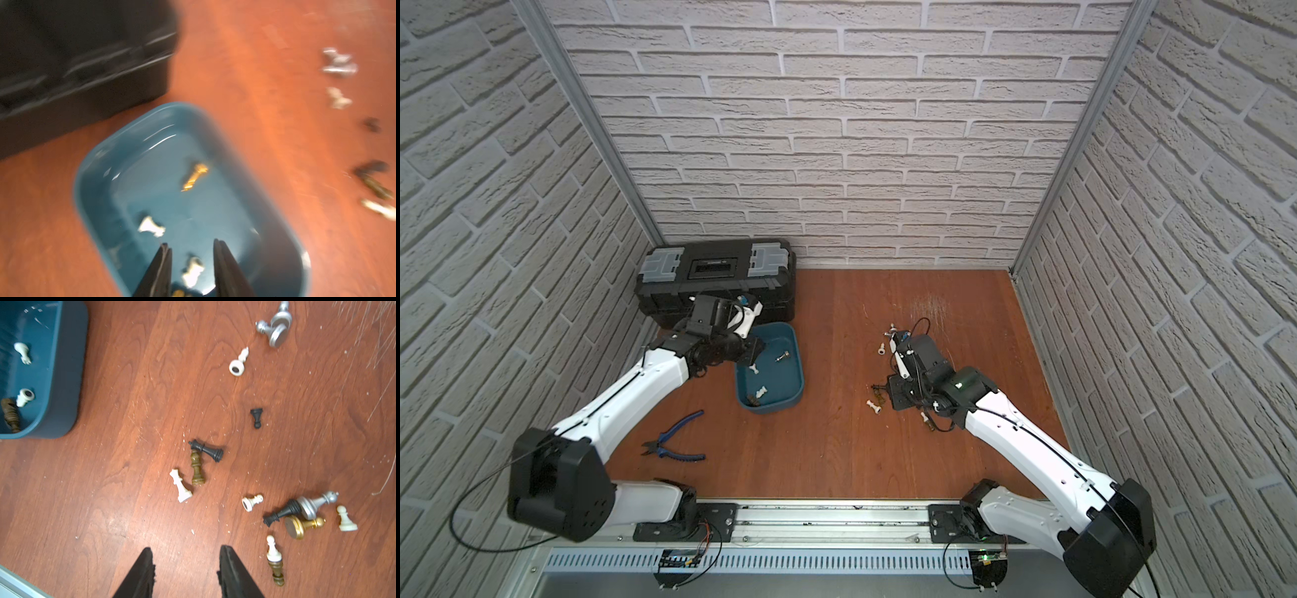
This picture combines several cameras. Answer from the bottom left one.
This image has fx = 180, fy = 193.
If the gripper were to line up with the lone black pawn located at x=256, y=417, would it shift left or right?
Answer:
Right.
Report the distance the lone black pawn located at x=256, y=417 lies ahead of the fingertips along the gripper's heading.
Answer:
166 millimetres.
